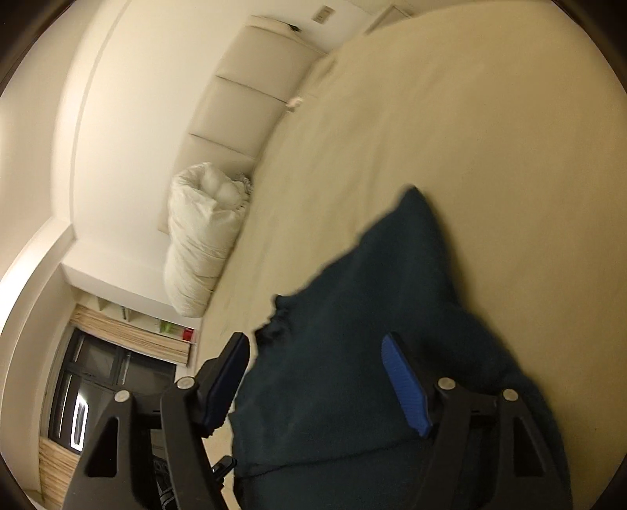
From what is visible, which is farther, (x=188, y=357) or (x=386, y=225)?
(x=188, y=357)

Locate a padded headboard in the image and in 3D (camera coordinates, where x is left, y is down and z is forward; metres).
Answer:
(243, 101), at (0.485, -1.162, 1.307)

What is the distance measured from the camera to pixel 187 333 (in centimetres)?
260.3

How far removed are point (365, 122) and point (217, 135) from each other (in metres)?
1.529

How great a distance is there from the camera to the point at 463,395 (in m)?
0.062

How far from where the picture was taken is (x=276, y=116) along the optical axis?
1.412m

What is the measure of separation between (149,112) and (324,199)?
1.963 metres

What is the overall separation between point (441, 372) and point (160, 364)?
10.734 ft

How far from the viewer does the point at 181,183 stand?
1.120 metres

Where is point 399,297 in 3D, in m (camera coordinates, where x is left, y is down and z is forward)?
(-0.057, 0.018, 0.153)

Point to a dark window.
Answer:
(90, 396)

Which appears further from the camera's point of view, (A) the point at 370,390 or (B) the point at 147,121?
(B) the point at 147,121

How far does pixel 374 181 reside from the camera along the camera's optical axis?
9.59 inches

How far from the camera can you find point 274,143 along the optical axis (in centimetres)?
115.1

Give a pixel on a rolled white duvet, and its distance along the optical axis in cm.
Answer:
[200,243], 110.0 cm

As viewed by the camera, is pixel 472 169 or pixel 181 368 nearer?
pixel 472 169

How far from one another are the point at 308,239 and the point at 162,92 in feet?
6.384

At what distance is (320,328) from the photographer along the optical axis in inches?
8.72

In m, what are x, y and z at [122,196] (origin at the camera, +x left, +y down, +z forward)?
(1.752, -0.682, 1.602)

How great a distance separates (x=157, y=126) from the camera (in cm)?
134.5
